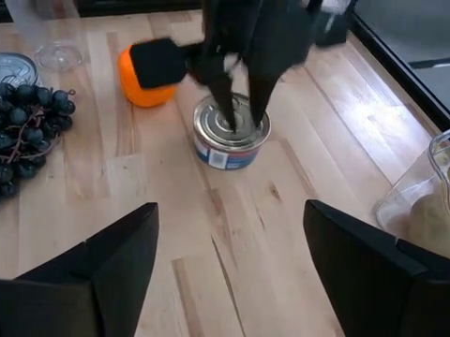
1. Measure how far the small tin can at pixel x=226, y=148 is from the gripper's fingertips.
A. 0.664 meters
B. 0.202 meters
C. 0.367 meters
B
